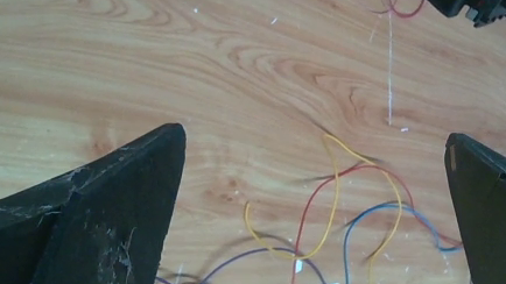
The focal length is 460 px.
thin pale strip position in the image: x=389, y=97
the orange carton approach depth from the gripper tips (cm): no orange carton visible
